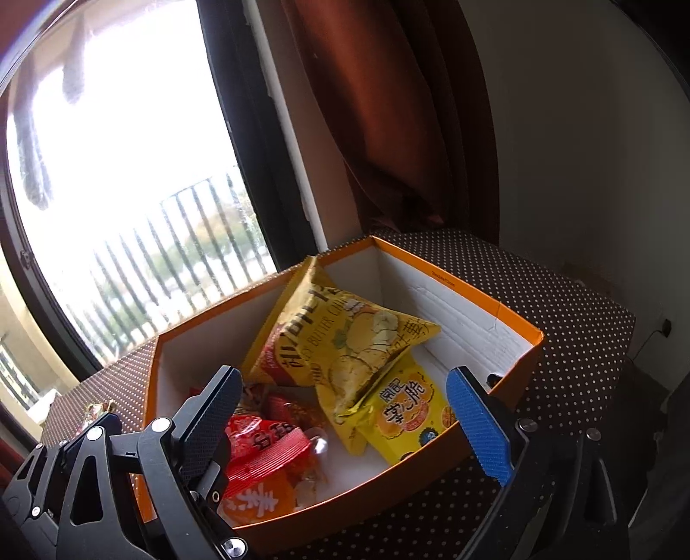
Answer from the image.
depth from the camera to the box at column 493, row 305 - 17.7 centimeters
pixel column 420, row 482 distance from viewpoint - 16.0 centimeters
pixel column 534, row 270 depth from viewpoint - 38.1 centimeters
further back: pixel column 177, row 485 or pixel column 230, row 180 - Pixel column 230, row 180
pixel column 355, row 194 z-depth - 60.4 centimeters
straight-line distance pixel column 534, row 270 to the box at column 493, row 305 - 30.3 centimeters
